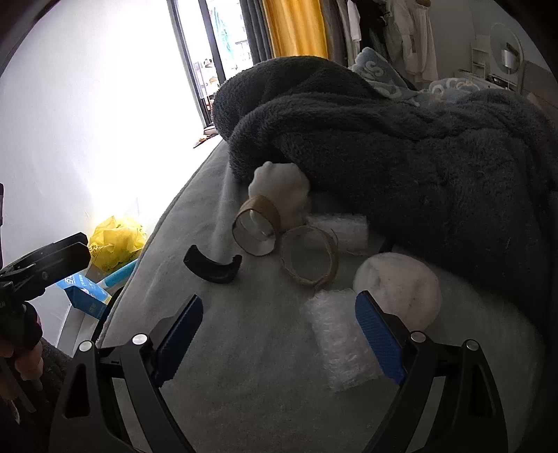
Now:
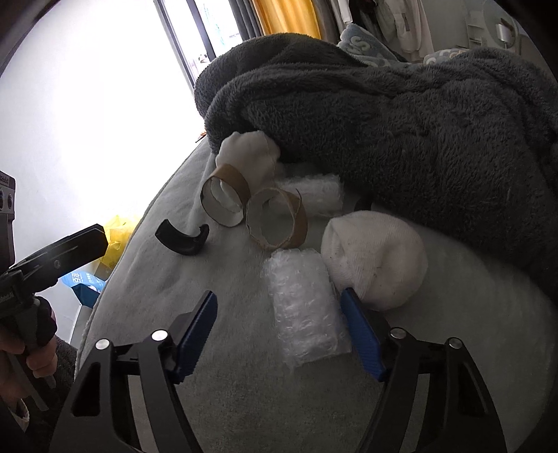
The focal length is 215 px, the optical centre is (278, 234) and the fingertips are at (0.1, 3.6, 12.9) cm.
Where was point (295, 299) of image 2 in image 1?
[341, 336]
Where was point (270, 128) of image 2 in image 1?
[304, 162]
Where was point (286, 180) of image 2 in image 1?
[318, 217]
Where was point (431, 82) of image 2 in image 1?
[450, 128]
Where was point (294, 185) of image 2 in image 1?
[326, 223]
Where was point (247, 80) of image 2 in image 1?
[284, 108]
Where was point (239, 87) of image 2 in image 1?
[276, 115]
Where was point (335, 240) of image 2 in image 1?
[372, 276]
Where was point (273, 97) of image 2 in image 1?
[310, 131]
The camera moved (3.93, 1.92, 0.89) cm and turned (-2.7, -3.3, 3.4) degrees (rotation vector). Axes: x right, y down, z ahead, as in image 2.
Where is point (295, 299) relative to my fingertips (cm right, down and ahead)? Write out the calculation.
Match in image 1: (341, 336)
Lens distortion: too large to triangulate
Depth ≈ 10.8 cm
Right of the camera = (x - centre x) * depth / focal length = (295 - 278) * 10.8 / 215 = 0.9 cm
Down from the camera = (y - centre y) * depth / focal length = (299 - 234) * 10.8 / 215 = 3.3 cm
Offset = (right, down, depth) - fingertips = (0.9, 3.3, 10.8) - (0.1, 3.6, 12.9) = (0.8, -0.3, -2.1) cm
Would closing now pinch that exact spot? yes
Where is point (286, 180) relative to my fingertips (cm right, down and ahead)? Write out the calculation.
Match in image 1: (318, 217)
Lens distortion: small
Without the rotation = (318, 217) rotated by (2.7, 3.3, -3.4) degrees = (330, 204)
Shift in x = 330 - 286 = 44 px
Pixels from centre = 330 - 278 = 52 px
Depth = (focal length * move right - pixels from centre * move ahead) / shift = (215 * 3.93 - 52 * 0.89) / 44 = (844.95 - 46.28) / 44 = 798.67 / 44 = 18.2 cm
Right of the camera = (x - centre x) * depth / focal length = (286 - 278) * 18.2 / 215 = 0.7 cm
Down from the camera = (y - centre y) * depth / focal length = (180 - 234) * 18.2 / 215 = -4.6 cm
Offset = (right, down, depth) - fingertips = (0.7, -4.6, 18.2) - (0.1, 3.6, 12.9) = (0.6, -8.2, 5.3) cm
Would closing now pinch that exact spot? no
